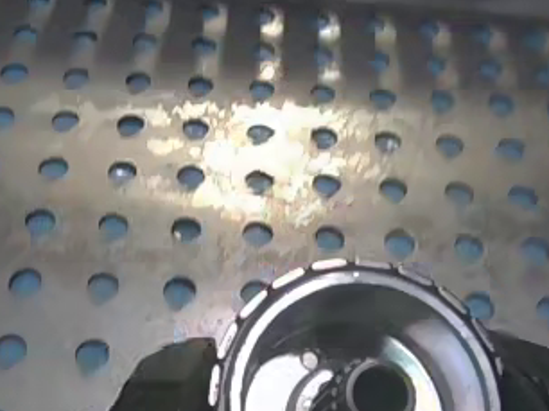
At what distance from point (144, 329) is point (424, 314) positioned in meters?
0.063

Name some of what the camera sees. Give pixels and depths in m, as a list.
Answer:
- metal roller (352, 408): 0.082 m

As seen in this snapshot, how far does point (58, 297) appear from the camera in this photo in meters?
0.140

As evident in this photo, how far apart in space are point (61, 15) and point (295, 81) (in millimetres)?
68

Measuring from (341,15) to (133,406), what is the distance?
0.154m

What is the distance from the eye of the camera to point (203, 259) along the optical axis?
0.491ft

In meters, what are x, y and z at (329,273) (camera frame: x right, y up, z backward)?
(0.007, -0.009, -0.095)

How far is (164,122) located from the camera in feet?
0.578

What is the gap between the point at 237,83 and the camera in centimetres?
18.8

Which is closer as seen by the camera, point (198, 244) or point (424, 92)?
point (198, 244)

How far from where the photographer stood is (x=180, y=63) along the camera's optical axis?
191 mm

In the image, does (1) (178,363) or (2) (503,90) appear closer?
(1) (178,363)

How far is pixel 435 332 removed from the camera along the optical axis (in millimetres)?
94

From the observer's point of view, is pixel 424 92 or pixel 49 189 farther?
pixel 424 92

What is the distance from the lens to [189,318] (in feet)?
0.459

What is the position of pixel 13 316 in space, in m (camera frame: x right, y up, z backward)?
(-0.052, -0.022, -0.136)

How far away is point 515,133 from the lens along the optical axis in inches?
7.26

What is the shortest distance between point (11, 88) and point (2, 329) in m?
0.071
